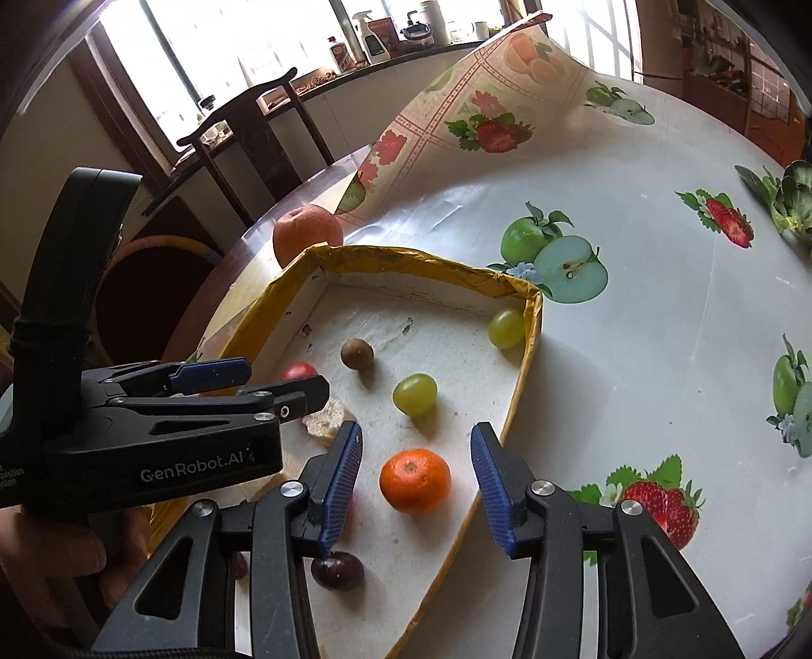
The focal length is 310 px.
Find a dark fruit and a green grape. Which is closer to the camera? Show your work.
Dark fruit: at (339, 571), depth: about 12.7 cm
Green grape: at (415, 392), depth: about 17.5 cm
Comparison: 12.7 < 17.5
Closer: dark fruit
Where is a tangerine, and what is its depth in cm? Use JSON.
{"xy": [415, 479], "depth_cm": 13.8}
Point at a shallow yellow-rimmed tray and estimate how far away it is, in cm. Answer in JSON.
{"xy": [424, 309], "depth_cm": 22.4}
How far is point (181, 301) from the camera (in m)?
0.99
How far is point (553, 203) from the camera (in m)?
0.23
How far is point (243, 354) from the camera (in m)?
0.21
